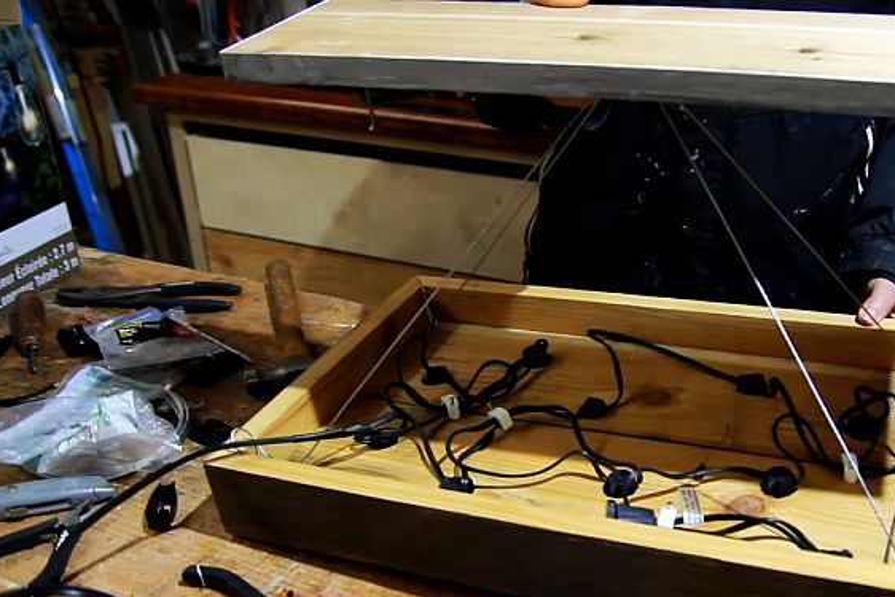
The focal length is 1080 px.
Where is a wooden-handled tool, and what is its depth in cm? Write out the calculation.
Pixel: (284, 335)
Endpoints: (273, 395), (287, 261)
Apparent size = √((287 - 273)² + (395 - 261)²) = 135 px
Physical size ≈ 13.7 cm
Depth = focal length × physical size / apparent size = 1080 × 13.7 / 135 = 109.6 cm
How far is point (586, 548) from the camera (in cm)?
73.6
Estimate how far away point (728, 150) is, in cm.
113.6
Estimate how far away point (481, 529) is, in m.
0.76
